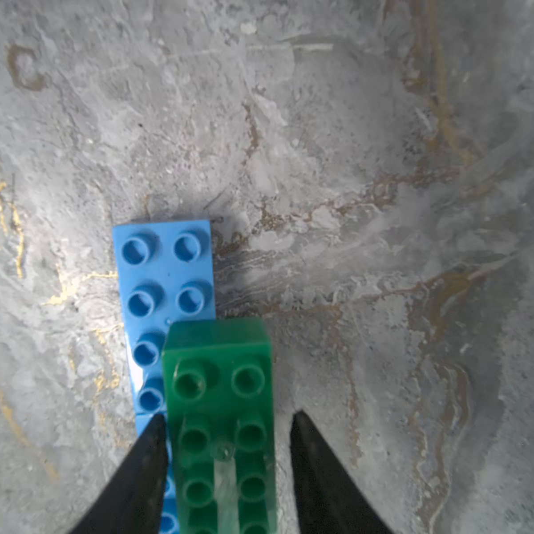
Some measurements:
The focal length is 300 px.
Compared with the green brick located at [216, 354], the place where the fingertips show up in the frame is lower.
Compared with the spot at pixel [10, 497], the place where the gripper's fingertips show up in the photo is higher.
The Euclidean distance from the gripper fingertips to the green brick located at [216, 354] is 1.2in.
